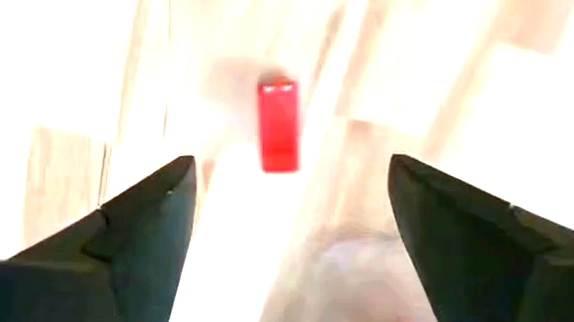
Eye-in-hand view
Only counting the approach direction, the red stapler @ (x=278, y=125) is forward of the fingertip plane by 0.056 m.
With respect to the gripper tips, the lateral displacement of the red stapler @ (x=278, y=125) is 0.004 m left.
